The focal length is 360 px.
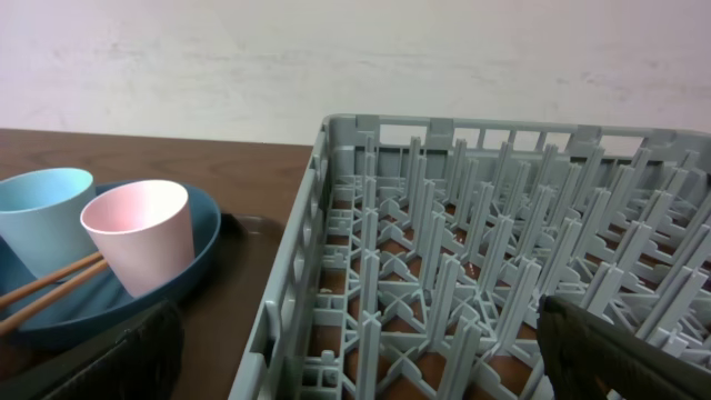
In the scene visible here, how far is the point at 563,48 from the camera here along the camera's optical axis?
50.5 cm

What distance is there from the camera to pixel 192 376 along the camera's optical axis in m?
0.257

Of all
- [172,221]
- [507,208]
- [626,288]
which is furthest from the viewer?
[507,208]

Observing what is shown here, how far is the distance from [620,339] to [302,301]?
212 millimetres

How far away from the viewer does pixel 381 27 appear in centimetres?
51.1

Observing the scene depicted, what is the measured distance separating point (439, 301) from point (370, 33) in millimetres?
404

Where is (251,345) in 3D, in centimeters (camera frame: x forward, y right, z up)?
(16.9, -4.7, -6.9)

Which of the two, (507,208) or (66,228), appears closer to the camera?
(66,228)

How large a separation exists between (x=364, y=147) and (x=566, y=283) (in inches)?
10.28

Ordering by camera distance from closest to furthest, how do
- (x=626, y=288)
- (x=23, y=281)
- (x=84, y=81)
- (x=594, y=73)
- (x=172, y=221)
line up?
(x=172, y=221), (x=23, y=281), (x=626, y=288), (x=594, y=73), (x=84, y=81)

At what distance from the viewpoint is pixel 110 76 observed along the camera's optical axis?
1.898 ft

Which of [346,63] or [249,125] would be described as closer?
[346,63]

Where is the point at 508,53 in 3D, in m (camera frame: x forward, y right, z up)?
(0.515, 0.224, 0.208)

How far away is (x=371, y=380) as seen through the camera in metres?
0.225

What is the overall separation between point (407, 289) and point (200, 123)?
46.8 centimetres

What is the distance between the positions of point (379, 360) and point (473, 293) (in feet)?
0.346

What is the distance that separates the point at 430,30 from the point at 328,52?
0.493ft

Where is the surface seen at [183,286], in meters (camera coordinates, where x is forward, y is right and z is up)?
(0.294, -0.138, -0.072)

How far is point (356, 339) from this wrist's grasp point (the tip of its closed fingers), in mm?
196

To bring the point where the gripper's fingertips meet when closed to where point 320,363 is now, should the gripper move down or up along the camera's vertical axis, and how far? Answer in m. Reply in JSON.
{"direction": "down", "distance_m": 0.083}

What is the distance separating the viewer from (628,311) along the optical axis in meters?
0.301

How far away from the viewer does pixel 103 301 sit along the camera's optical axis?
305 millimetres

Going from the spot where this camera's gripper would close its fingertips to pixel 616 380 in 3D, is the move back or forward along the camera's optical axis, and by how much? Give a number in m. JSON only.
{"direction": "back", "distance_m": 0.030}

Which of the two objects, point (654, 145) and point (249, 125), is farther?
point (249, 125)

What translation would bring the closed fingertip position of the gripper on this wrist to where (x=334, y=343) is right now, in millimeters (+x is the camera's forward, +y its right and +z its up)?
(187, -13, -79)

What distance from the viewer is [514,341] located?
27.5cm

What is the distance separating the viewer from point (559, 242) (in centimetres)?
29.9
